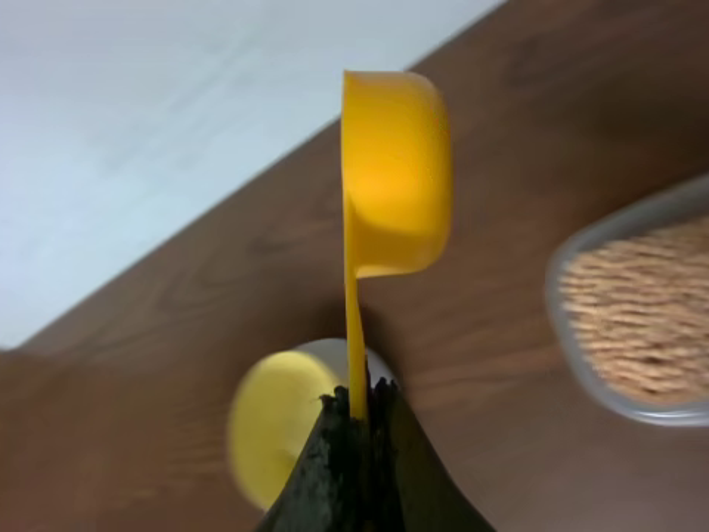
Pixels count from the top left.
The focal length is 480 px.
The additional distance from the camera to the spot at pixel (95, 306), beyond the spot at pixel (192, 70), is 0.323 metres.
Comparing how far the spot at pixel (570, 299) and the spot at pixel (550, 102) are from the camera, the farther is the spot at pixel (550, 102).
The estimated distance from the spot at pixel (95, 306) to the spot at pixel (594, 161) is 0.772 metres.
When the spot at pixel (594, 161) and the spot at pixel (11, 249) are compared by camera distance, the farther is the spot at pixel (11, 249).
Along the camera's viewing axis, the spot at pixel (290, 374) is 0.407 metres out.
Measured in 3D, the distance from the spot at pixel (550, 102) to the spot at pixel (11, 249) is 0.715 metres.
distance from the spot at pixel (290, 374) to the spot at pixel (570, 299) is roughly 0.231 metres
